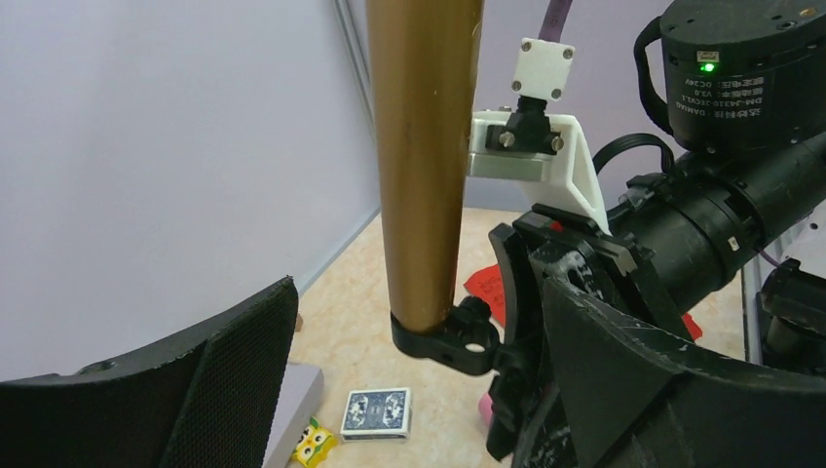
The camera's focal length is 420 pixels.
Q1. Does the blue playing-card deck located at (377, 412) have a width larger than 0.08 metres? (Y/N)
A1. N.

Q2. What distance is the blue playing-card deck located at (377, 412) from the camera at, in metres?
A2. About 0.56 metres.

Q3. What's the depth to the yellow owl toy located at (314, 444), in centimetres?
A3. About 54 centimetres.

